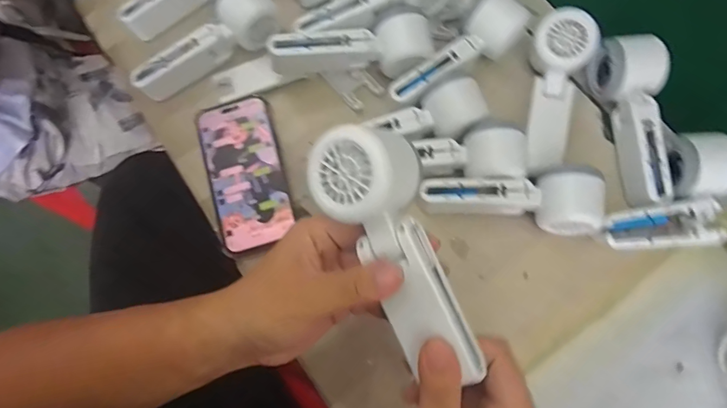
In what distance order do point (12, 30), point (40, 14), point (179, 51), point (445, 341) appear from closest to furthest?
point (445, 341)
point (179, 51)
point (12, 30)
point (40, 14)

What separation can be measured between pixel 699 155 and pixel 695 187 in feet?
0.098

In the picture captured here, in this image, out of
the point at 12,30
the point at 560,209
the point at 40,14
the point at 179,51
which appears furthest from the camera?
the point at 40,14

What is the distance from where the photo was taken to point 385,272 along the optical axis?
0.245 m

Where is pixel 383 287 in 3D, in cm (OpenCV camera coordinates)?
(1.2, 4.7, 24.4)

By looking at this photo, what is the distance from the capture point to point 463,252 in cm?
42.6

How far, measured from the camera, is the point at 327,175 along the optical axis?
0.255 meters

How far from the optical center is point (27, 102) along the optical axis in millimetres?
586

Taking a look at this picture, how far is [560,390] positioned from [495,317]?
8.3 cm

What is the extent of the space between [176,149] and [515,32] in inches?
14.90

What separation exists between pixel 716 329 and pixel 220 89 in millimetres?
542

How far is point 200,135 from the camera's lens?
45.3 centimetres

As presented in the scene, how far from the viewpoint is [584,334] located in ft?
1.319

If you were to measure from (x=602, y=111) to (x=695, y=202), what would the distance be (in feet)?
0.404

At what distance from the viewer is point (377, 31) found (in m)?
0.443

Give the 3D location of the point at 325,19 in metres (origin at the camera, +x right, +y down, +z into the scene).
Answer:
(-0.038, -0.188, 0.436)

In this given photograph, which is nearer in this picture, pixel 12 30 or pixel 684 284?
pixel 684 284

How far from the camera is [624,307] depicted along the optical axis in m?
0.405

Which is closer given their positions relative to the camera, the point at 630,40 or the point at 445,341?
the point at 445,341

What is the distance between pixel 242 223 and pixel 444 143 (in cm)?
21.5

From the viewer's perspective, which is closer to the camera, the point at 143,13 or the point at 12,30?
the point at 143,13

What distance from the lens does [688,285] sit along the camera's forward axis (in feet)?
1.301

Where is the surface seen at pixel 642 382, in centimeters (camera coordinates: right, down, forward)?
(25.4, 16.3, 38.9)
